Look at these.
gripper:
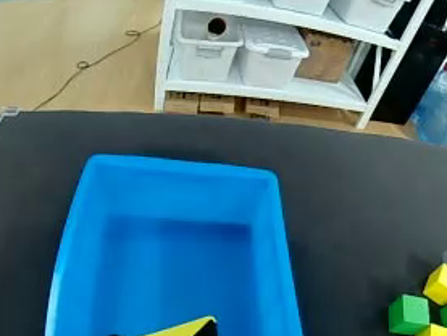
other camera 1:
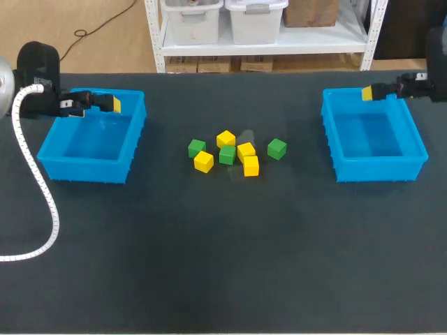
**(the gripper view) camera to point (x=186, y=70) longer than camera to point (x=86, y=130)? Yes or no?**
yes

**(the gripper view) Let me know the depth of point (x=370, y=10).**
1.31 m

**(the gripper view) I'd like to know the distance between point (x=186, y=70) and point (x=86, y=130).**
1.18 m

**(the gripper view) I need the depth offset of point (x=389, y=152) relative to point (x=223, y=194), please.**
0.16 m

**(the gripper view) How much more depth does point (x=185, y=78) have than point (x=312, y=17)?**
0.22 m

